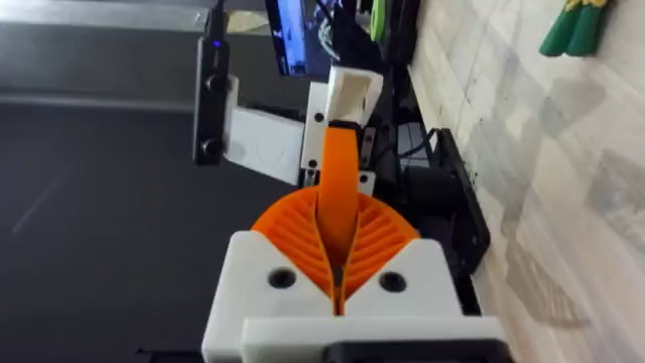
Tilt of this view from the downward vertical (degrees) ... 89
